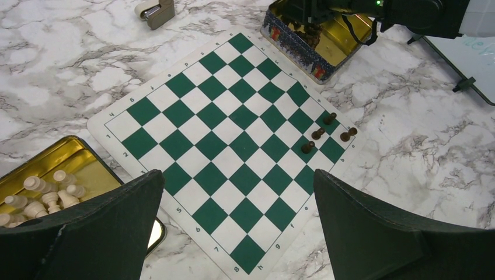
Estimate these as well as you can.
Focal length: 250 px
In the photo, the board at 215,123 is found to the left of the gripper.
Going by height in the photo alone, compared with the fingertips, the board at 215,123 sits higher.
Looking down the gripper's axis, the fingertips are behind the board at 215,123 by 20.4 centimetres.
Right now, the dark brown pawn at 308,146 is 28.5 centimetres from the gripper tips.
